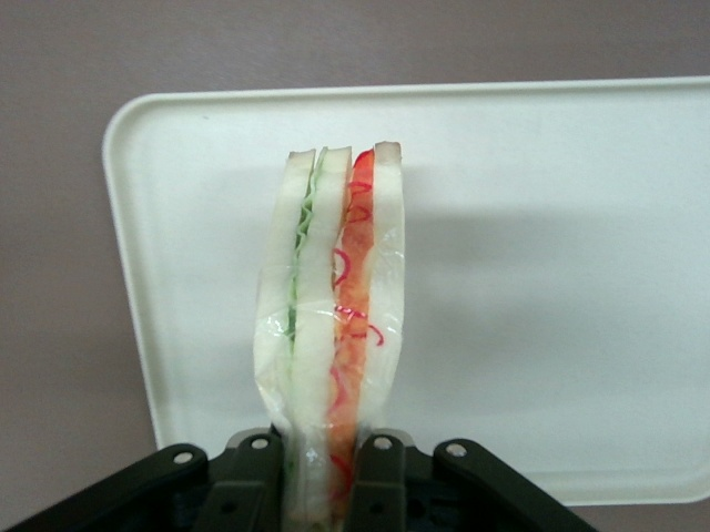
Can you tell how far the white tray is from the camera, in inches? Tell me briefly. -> 10.3 in from the camera.
